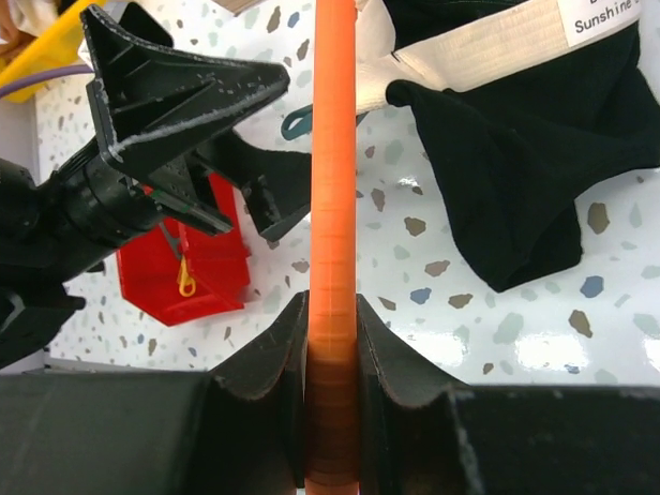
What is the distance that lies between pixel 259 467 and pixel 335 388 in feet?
0.14

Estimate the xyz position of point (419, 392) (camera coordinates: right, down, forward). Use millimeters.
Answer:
(15, 25, 71)

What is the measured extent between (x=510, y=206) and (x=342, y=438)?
23.5 cm

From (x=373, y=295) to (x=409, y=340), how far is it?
0.05m

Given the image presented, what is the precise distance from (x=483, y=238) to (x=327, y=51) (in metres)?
0.22

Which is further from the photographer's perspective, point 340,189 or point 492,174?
point 492,174

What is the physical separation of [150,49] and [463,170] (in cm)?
20.1

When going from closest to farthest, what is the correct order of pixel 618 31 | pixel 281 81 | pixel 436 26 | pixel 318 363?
pixel 318 363 → pixel 281 81 → pixel 618 31 → pixel 436 26

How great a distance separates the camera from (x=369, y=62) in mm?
256

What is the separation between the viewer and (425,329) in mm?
340

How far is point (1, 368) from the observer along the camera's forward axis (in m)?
0.28

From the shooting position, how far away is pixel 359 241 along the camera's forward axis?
1.228 feet

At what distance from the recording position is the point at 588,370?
27.8 centimetres

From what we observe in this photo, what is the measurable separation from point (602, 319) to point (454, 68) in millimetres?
191

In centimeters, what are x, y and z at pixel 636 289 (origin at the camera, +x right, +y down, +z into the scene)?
(19.6, 2.7, 26.3)

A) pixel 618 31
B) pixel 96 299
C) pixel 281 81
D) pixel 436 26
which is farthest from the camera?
pixel 96 299

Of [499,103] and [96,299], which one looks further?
[96,299]

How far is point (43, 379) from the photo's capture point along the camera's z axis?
0.112 feet

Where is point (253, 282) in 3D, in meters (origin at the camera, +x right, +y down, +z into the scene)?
(-0.080, 0.037, 0.444)

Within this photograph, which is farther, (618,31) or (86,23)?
(618,31)

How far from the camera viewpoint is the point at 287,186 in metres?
0.28

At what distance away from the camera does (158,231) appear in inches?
19.01

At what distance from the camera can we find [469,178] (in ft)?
0.94
